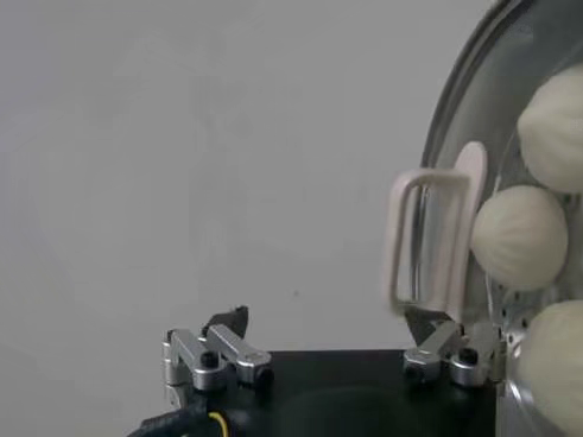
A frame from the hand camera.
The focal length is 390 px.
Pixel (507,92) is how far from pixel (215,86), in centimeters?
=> roughly 37.2 cm
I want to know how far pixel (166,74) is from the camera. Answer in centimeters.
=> roughly 53.7 cm
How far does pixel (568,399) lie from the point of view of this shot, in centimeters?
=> roughly 20.0 cm
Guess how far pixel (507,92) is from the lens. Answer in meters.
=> roughly 0.291 m
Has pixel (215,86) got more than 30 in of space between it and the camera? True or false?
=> false
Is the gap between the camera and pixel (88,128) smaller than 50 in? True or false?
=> true
